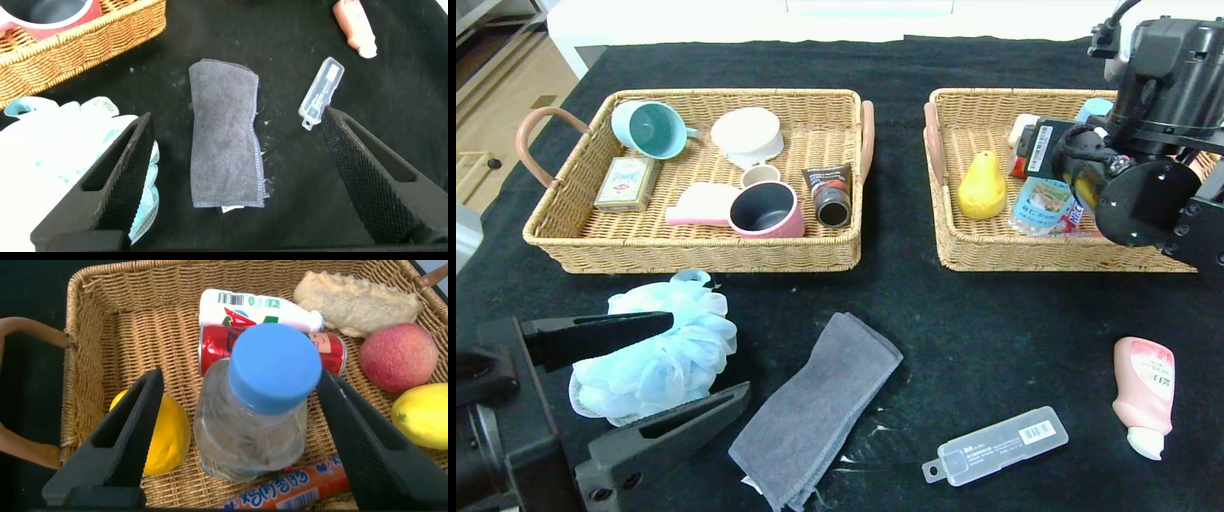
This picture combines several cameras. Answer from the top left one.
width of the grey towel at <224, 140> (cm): 7.9
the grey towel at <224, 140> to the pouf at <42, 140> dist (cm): 17.1
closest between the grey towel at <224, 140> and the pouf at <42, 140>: pouf
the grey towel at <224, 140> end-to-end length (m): 0.173
